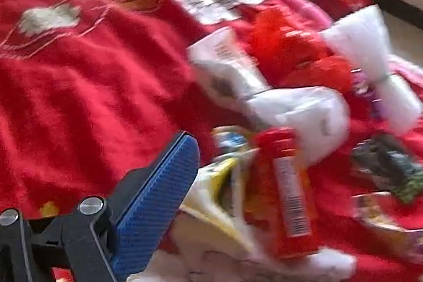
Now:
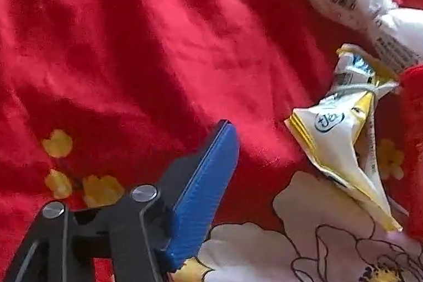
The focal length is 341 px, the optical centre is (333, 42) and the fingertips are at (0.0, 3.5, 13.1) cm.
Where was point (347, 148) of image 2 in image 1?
[207, 199]
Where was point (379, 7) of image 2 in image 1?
[249, 93]
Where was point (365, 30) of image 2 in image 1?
[243, 111]
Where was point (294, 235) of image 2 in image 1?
[187, 257]
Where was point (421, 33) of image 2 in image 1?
[273, 107]
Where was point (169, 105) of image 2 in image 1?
[105, 180]
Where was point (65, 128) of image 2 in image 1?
[53, 200]
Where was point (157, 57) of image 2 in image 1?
[97, 152]
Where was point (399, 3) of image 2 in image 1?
[270, 85]
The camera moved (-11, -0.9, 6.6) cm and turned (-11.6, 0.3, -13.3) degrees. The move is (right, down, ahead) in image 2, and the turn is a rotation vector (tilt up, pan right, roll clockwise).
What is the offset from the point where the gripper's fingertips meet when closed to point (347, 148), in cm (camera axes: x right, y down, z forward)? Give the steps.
Same point in image 1: (207, 199)
Lens distortion: too large to triangulate
Depth ≈ 14.3 cm
Right of the camera ≈ 0.6 cm
Down from the camera ≈ 4.6 cm
From the fingertips = (right, down, depth) − fingertips = (0.6, 4.6, 14.3) − (0.0, 3.5, 13.1) = (0.6, 1.1, 1.2) cm
Between the fingers? maybe
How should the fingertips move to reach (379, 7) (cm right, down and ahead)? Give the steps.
Same point in image 1: (249, 93)
Lens distortion: small
Corrected for the turn = (249, 93) rotated by (11.6, -0.3, 13.3) degrees = (246, 3)
Parallax in x = 246 − 379 = -133 px
Pixels from centre = 246 − 333 = -87 px
Depth = (focal length × move right − pixels from centre × move ahead) ÷ parallax = (341 × (-11) − (-87) × 6.6) ÷ (-133) = (-3751 − (-574.2)) ÷ (-133) = -3176.8 ÷ (-133) = 23.9 cm
Right of the camera = (x − centre x) × depth ÷ focal length = (379 − 333) × 23.9 ÷ 341 = 3.2 cm
Down from the camera = (y − centre y) × depth ÷ focal length = (7 − 42) × 23.9 ÷ 341 = -2.5 cm
From the fingertips = (right, down, depth) − fingertips = (3.2, -2.5, 23.9) − (0.0, 3.5, 13.1) = (3.2, -6.0, 10.8) cm
Between the fingers? no
